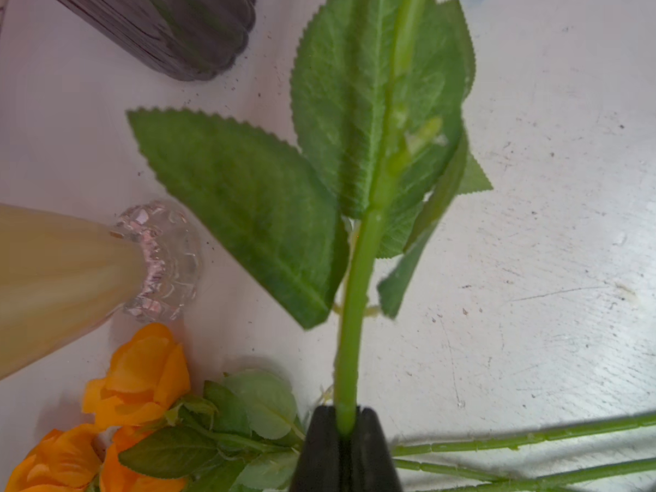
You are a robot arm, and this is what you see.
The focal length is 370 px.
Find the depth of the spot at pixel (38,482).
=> approximately 29.3 centimetres
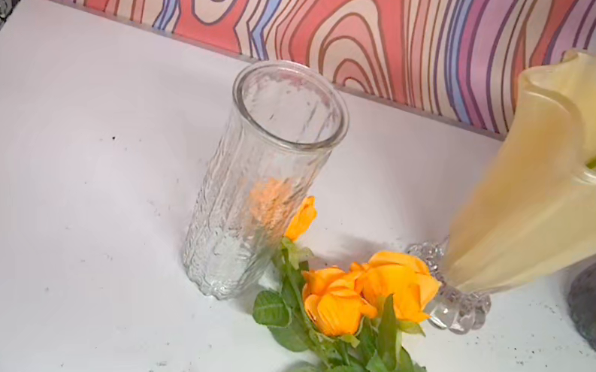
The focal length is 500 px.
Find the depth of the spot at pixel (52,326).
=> approximately 37.5 centimetres
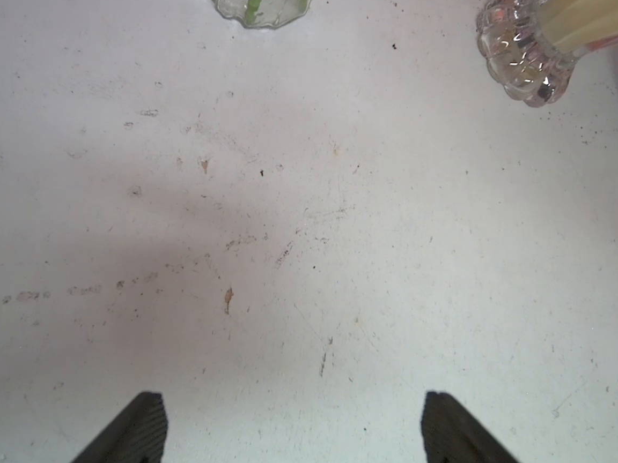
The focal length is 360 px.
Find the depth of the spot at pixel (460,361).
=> approximately 21.5 centimetres
